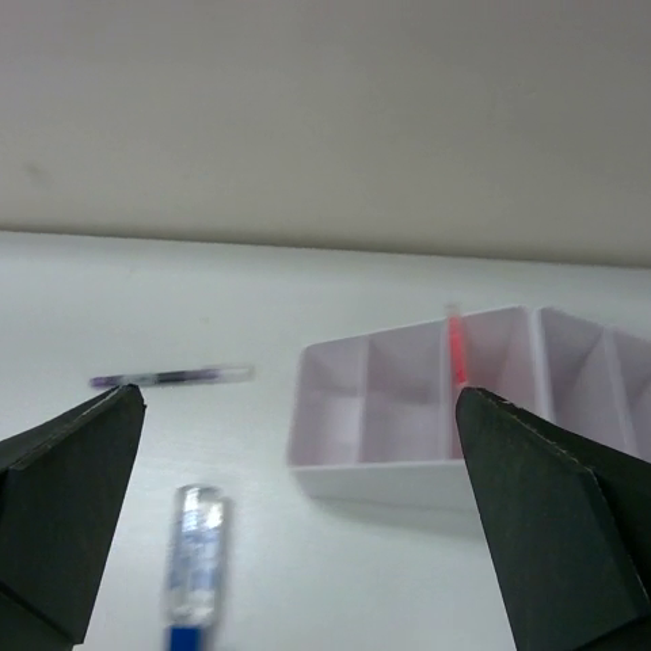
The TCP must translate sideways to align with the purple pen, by 72 mm to the left.
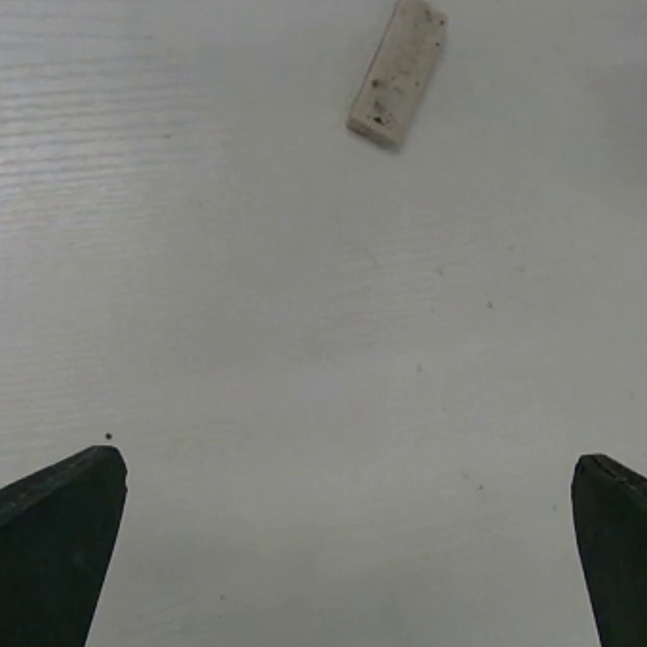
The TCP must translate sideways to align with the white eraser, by 11 mm to the right.
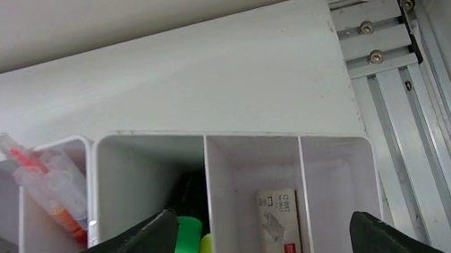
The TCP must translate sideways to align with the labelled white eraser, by 11 mm to the right.
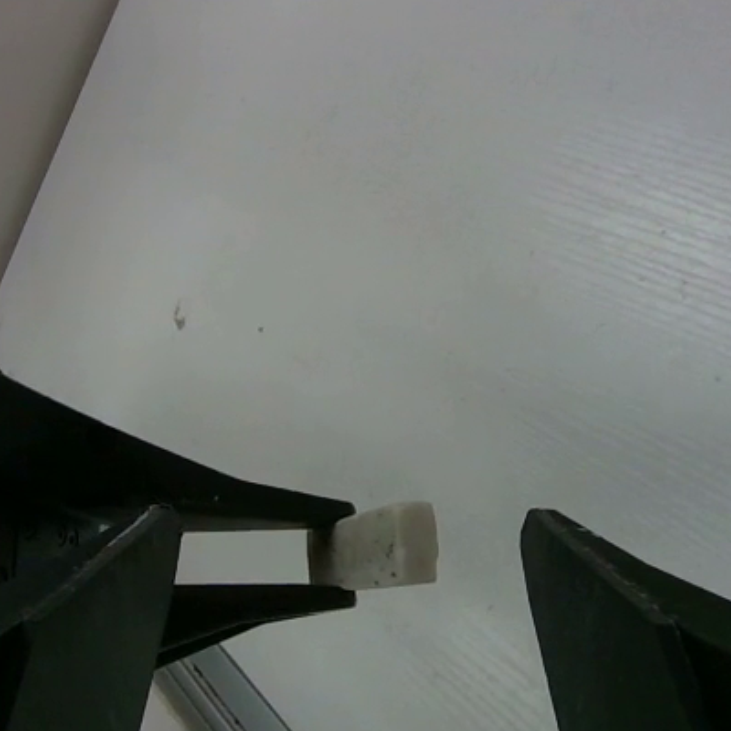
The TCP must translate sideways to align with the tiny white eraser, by 9 mm to the right.
